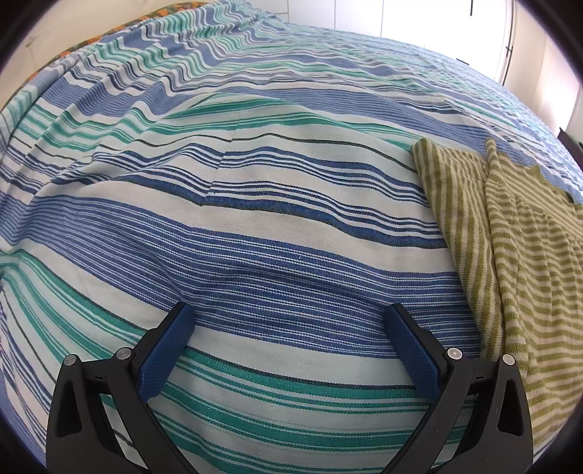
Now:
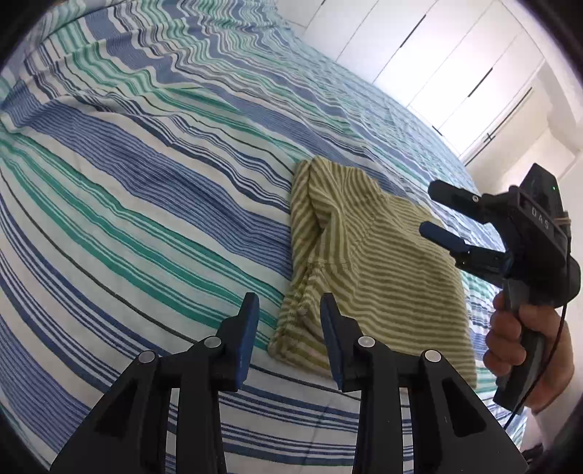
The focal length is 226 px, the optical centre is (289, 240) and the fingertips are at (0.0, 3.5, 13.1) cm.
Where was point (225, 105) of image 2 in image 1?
[260, 100]
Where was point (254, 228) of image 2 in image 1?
[403, 300]
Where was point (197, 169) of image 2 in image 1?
[270, 233]
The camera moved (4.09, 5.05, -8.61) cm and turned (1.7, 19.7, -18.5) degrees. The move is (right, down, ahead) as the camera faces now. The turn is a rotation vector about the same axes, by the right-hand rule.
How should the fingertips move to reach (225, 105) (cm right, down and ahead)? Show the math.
In image 1: (260, 100)
Lens distortion: too large to triangulate
Depth by eye ≈ 23.8 cm
Right of the camera ≈ -8.0 cm
Down from the camera ≈ -17.0 cm
From the fingertips = (right, down, depth) - fingertips = (-8.0, -17.0, 23.8) - (0.0, 3.5, 13.1) = (-8.0, -20.5, 10.7) cm
Between the fingers? no
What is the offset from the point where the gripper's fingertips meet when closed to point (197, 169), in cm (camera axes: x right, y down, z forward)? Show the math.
In image 1: (270, 233)
Lens distortion: too large to triangulate
Depth by eye ≈ 18.5 cm
Right of the camera ≈ -8.3 cm
Down from the camera ≈ -6.4 cm
From the fingertips = (right, down, depth) - fingertips = (-8.3, -6.4, 18.5) - (0.0, 3.5, 13.1) = (-8.3, -9.9, 5.4) cm
Between the fingers? no
